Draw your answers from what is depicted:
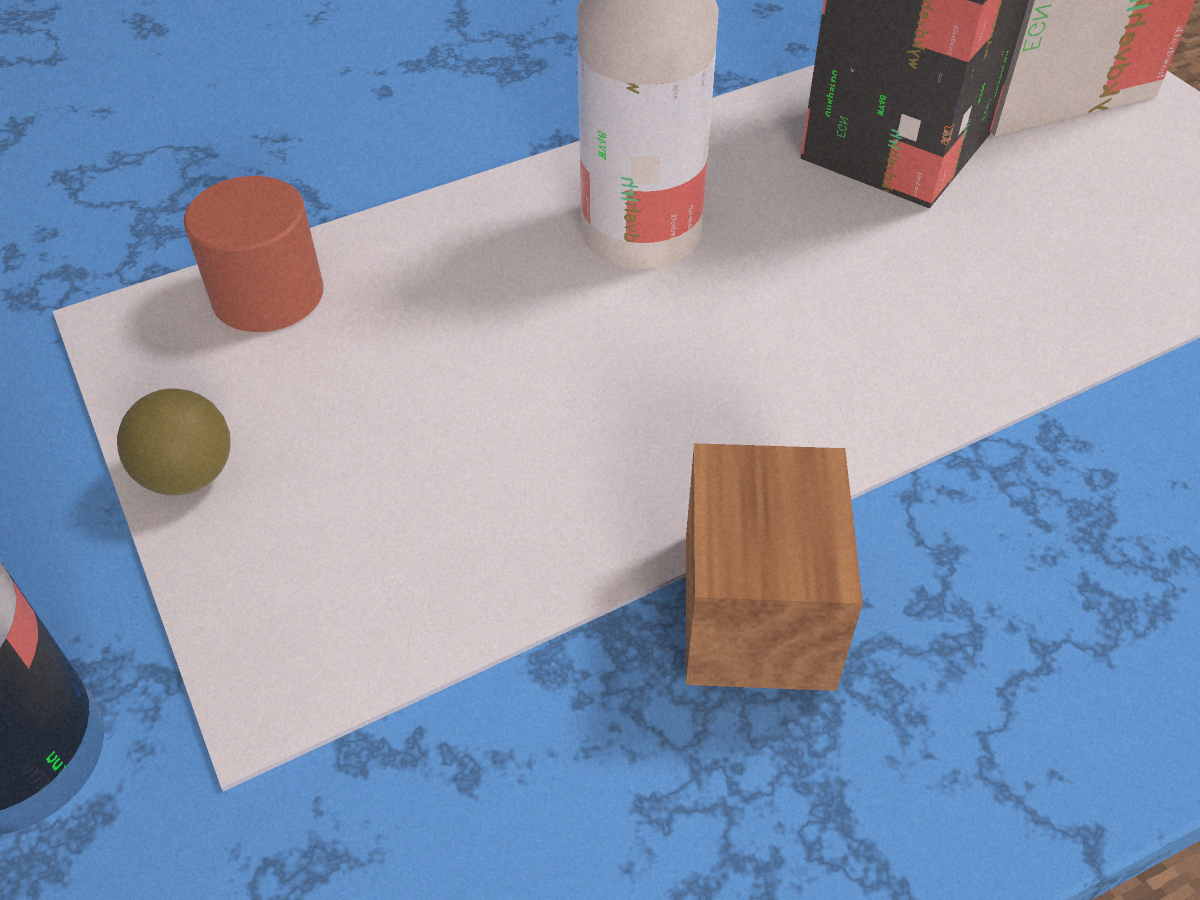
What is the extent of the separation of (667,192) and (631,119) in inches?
1.58

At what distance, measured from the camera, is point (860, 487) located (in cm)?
45.2

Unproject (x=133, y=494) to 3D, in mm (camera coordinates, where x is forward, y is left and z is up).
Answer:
(451, 177, -17)

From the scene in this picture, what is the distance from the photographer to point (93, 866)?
0.361 m

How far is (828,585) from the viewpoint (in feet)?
1.178

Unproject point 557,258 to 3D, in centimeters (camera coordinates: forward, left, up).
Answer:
(53.8, 1.9, 8.7)

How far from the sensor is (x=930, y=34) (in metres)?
0.502

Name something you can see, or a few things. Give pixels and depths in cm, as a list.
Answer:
- cylinder (255,253): 47.5 cm
- ball (173,441): 42.2 cm

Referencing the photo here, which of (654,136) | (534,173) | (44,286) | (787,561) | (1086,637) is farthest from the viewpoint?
(534,173)

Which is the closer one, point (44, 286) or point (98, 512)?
point (98, 512)

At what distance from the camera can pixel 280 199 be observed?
49.1 centimetres

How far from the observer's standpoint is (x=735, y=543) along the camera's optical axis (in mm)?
369

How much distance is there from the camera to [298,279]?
1.630ft

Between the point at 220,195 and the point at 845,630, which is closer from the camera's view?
the point at 845,630

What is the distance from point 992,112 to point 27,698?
49.0cm

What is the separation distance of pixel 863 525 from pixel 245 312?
26.7 centimetres

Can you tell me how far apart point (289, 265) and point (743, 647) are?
9.79 inches

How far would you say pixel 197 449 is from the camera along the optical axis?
427mm
